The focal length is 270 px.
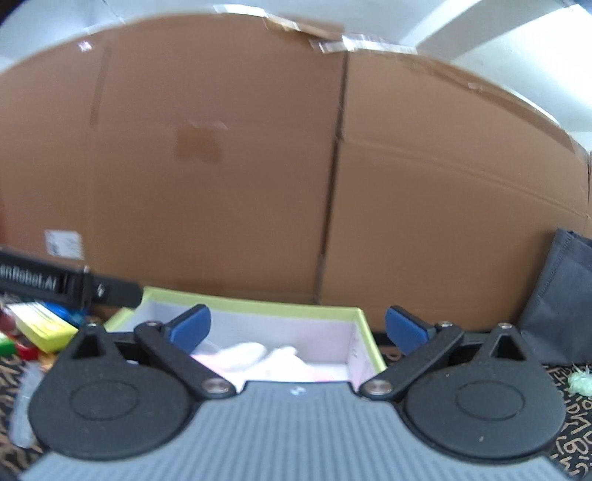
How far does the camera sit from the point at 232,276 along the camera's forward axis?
0.336m

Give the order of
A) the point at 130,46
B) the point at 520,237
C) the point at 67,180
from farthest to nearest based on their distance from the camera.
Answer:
1. the point at 520,237
2. the point at 67,180
3. the point at 130,46

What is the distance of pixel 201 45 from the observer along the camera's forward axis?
0.259 m

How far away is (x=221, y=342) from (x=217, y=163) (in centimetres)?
21.3

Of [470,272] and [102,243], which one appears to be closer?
[102,243]

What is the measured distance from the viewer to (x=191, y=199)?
0.308 meters

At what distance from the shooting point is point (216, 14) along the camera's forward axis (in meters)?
0.248

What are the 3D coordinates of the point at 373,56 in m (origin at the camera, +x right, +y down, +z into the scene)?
(0.094, -0.224, 0.273)

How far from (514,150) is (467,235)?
0.543 ft

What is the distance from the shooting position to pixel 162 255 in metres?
0.320

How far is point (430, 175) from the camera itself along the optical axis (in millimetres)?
313

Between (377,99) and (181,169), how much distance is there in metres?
0.248

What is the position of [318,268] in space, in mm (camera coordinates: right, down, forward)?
(28, 35, 344)

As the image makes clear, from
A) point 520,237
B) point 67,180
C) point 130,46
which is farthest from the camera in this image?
point 520,237

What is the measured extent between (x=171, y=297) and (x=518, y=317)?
604mm

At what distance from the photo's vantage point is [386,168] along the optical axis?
1.011 feet

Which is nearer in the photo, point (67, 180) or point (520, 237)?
point (67, 180)

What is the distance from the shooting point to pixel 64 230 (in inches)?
11.65

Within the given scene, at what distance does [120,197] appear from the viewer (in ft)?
0.975

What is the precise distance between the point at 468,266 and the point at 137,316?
449 mm

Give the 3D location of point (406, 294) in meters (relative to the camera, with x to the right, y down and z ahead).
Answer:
(0.152, 0.076, 0.353)

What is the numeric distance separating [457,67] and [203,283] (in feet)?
1.482
